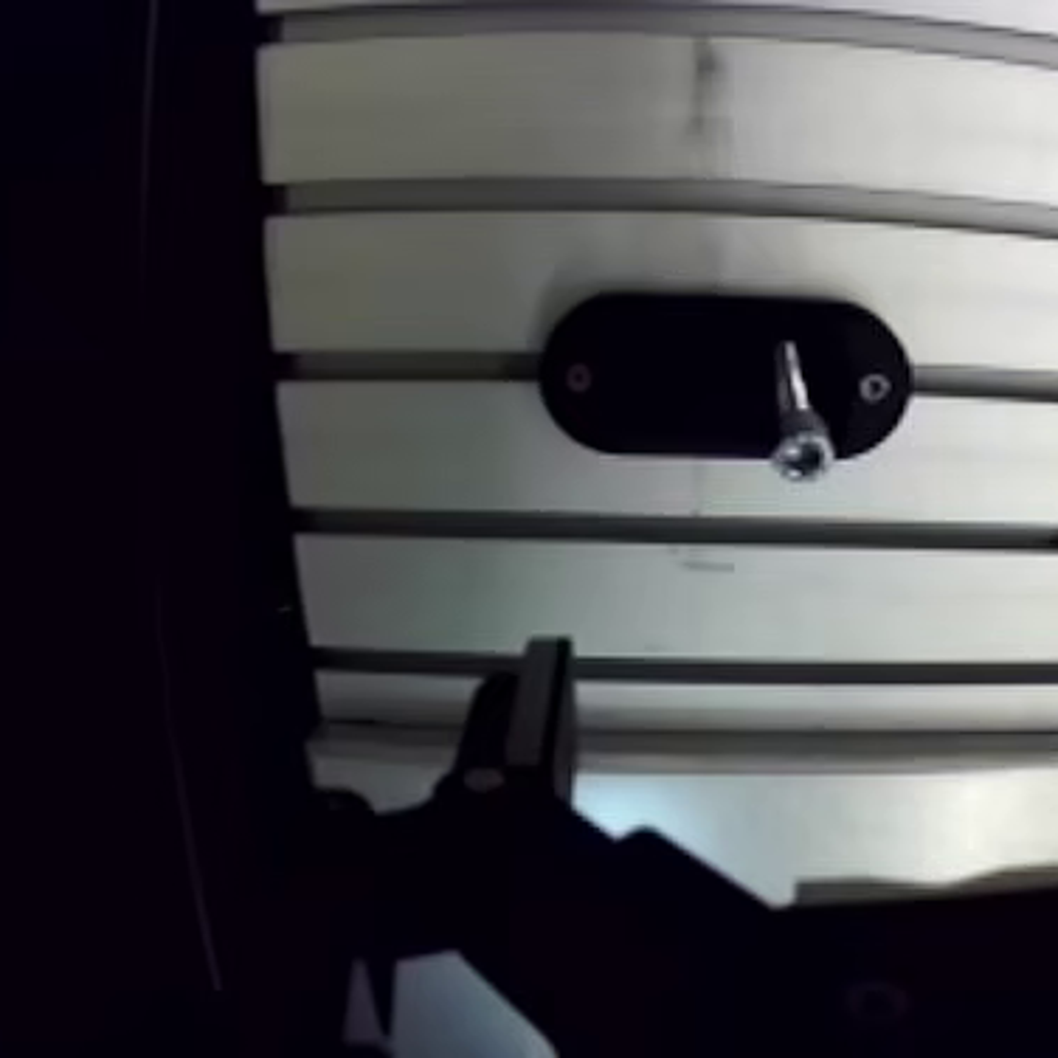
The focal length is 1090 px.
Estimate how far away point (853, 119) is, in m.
0.276
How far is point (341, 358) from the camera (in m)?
0.311
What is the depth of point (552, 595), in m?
0.337
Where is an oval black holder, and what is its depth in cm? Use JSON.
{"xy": [659, 384], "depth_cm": 29.1}
